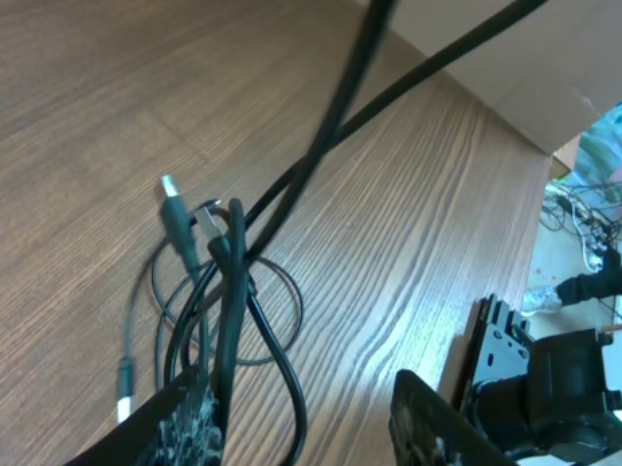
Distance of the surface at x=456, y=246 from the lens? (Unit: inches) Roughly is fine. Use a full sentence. From the viewpoint of this photo, the surface at x=456, y=246 is 22 inches away.
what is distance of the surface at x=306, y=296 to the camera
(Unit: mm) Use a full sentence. The camera sees the surface at x=306, y=296 at a depth of 438 millimeters.
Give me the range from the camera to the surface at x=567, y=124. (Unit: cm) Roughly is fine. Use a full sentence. The range from the camera to the surface at x=567, y=124 is 73 centimeters.
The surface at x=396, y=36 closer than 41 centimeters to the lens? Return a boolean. False
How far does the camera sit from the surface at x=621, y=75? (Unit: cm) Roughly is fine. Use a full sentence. From the lens, the surface at x=621, y=75 is about 65 centimeters away.
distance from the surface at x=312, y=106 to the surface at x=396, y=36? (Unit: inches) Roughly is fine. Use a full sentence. The distance from the surface at x=312, y=106 to the surface at x=396, y=36 is 11 inches.
